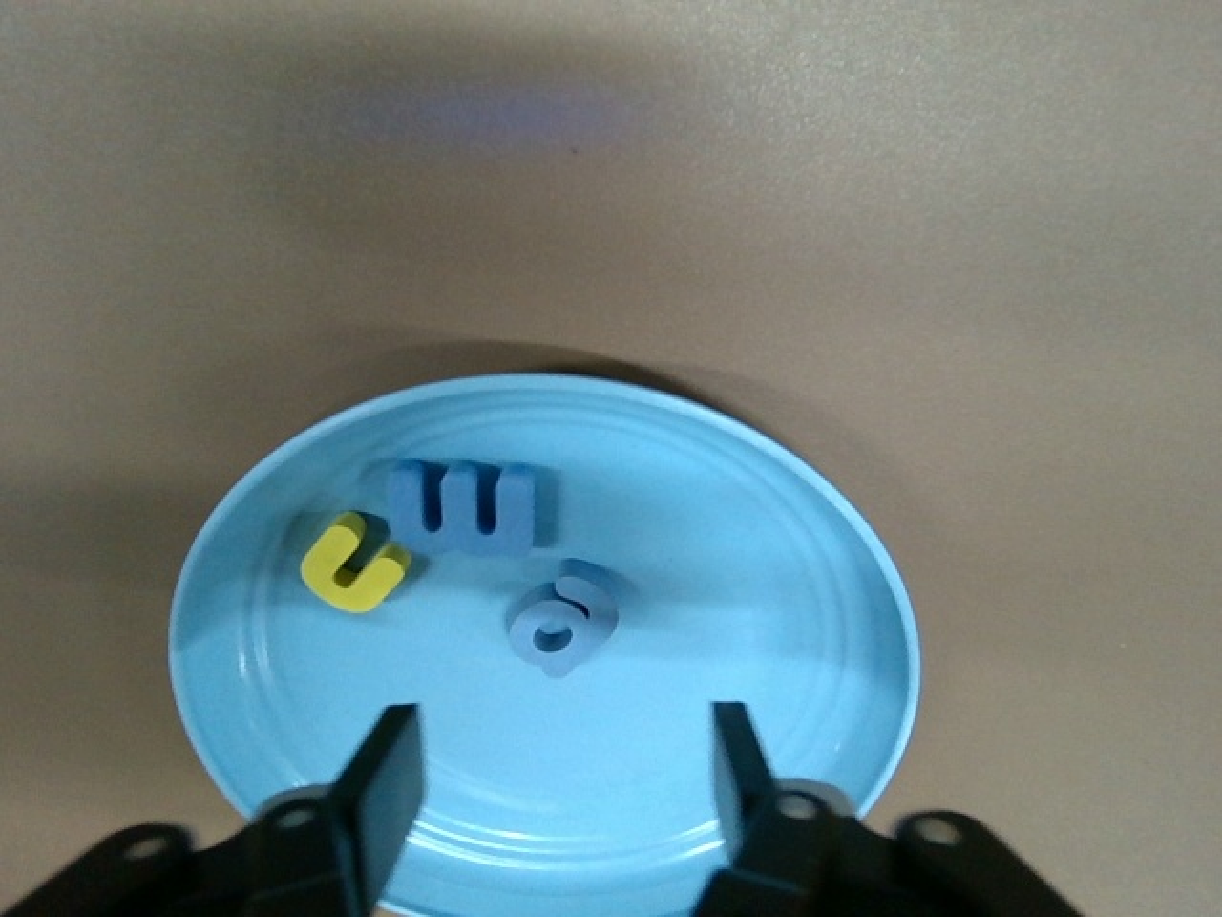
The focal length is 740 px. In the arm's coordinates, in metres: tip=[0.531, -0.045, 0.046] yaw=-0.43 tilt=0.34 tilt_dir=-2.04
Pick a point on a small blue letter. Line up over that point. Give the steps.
Small blue letter: at (562, 623)
Where the gripper would land: (576, 609)
Offset right in the picture: about -0.005 m
Offset up in the picture: about -0.009 m
Picture right, in the arm's axes = (cos(yaw), sin(yaw)) = (cos(-0.43), sin(-0.43)) = (0.909, -0.417)
Picture up, in the arm's axes = (-sin(yaw), cos(yaw)) = (0.417, 0.909)
Move = offset right * picture right + offset up * picture up = -0.005 * (0.909, -0.417) + (-0.009) * (0.417, 0.909) = (-0.008, -0.006) m
New position = tip + move = (0.531, -0.045) + (-0.008, -0.006) = (0.523, -0.051) m
Distance to move = sqrt((-0.008)^2 + (-0.006)^2) = 0.010 m
Lined up before the move (within 0.02 m)? 0.010 < 0.02, so yes
